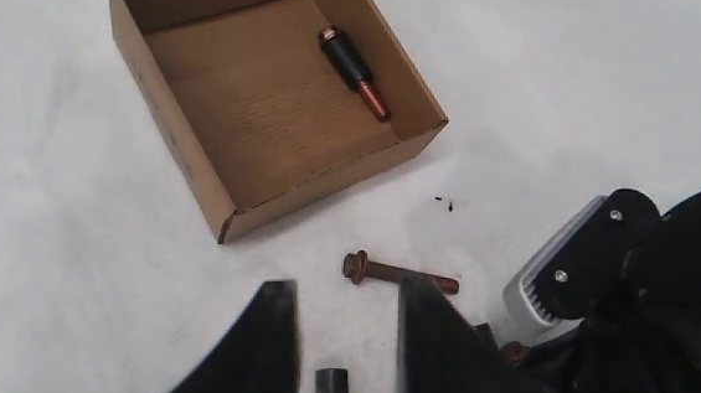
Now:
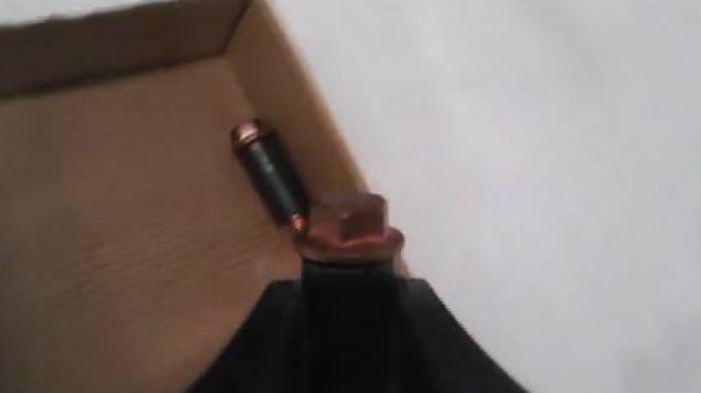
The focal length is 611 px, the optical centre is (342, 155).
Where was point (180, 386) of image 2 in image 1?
[305, 169]
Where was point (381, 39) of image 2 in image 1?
out of view
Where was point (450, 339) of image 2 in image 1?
on the gripper
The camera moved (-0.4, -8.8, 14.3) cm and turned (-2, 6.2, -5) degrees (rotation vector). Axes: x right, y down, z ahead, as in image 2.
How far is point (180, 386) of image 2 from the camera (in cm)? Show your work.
In image 1: (305, 169)
Lens distortion: small
Corrected for the turn = (305, 169) rotated by (2, -6.2, 5) degrees = (238, 141)
Disparity in y = 141 - 386 = -245 px
Pixels from centre = 141 - 155 = -14 px
Depth = (focal length · move down - pixels from centre · move ahead) / disparity = (611 · (-8.8) - (-14) · 14.3) / (-245) = (-5376.8 - (-200.2)) / (-245) = -5176.6 / (-245) = 21.1 cm
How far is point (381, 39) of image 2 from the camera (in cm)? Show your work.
In image 1: out of view, so can't triangulate
Estimated depth ≈ 30.9 cm
